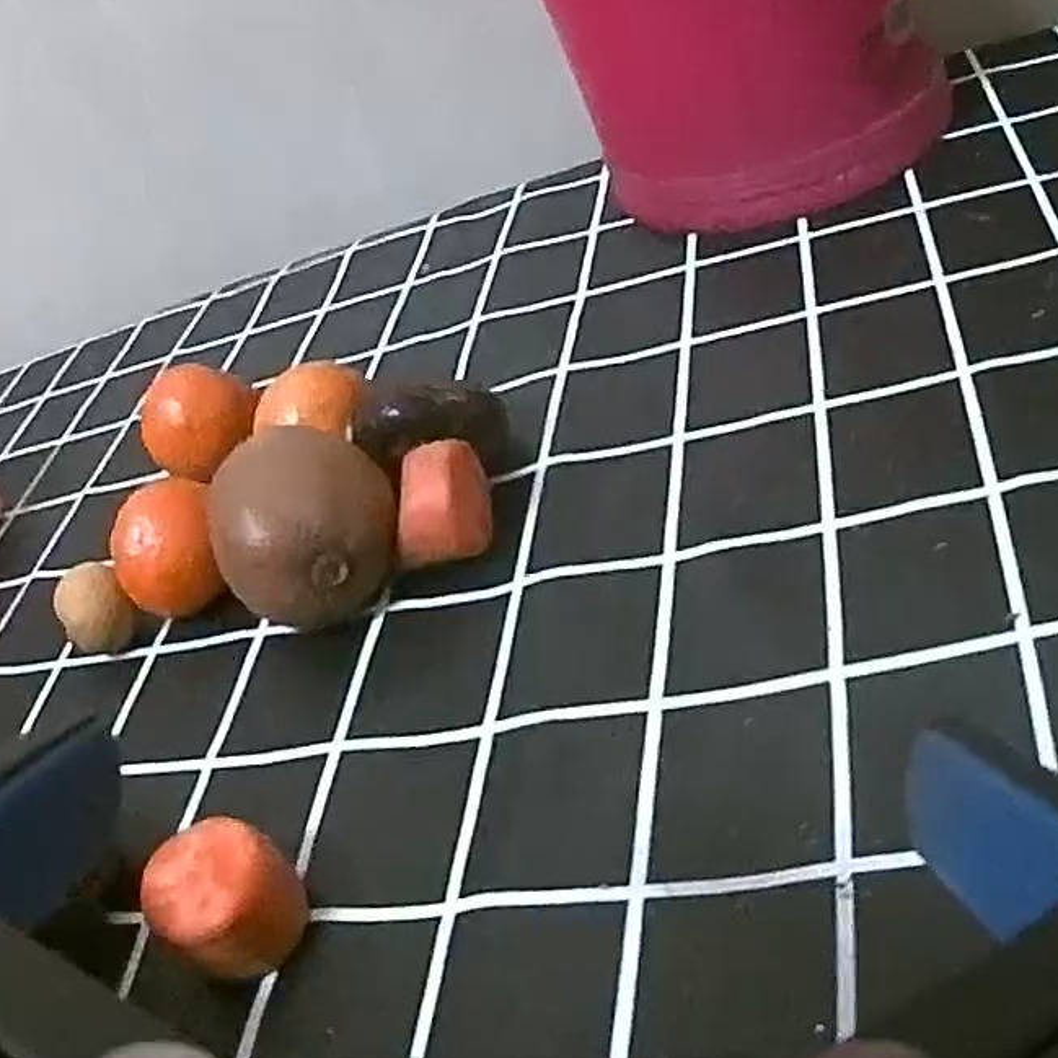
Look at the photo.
Operator: Give your best guess for how wide the brown kiwi located at (305,514) is. Give it in centimeters.
Robot: 5 cm.
